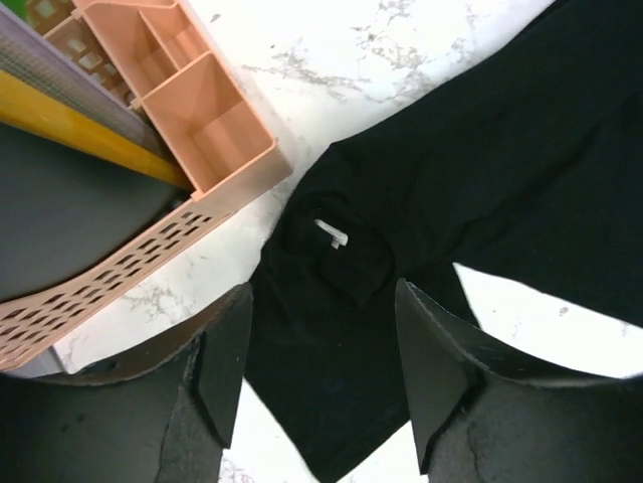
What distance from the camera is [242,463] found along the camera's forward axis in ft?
1.154

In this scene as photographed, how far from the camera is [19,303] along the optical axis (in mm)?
243

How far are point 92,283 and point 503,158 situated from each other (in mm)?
344

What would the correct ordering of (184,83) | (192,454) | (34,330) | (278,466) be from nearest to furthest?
(192,454) → (184,83) → (34,330) → (278,466)

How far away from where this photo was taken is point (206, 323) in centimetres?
10.2

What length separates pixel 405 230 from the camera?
0.326m

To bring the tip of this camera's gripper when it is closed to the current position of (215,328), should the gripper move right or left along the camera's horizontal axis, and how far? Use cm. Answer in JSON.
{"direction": "left", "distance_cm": 2.7}

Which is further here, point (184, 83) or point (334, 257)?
point (334, 257)

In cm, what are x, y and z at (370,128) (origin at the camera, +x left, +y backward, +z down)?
(-3.6, -32.8, -9.6)

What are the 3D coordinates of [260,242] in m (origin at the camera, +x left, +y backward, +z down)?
(0.060, -0.357, -0.001)

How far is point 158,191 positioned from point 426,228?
207 mm

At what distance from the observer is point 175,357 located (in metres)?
0.079

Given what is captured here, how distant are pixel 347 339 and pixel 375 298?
44 mm

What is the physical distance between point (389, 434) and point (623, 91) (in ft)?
1.164

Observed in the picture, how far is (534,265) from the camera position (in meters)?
0.340

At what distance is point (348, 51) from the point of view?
356 mm

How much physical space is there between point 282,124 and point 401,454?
0.313m

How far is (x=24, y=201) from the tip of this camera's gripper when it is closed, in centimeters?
13.9

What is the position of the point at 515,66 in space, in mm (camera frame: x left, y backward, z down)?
(-158, -326, -147)

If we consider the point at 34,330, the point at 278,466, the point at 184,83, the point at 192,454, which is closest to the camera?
the point at 192,454

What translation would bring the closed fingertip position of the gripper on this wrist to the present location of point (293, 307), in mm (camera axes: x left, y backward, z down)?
(27, -188, 36)

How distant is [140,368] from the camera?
0.073 m

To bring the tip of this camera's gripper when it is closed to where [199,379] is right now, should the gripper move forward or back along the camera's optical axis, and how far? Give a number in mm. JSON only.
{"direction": "back", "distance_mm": 60}

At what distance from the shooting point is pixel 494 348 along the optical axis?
85 millimetres

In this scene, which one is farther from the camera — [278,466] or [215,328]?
[278,466]

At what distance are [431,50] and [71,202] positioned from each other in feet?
1.019
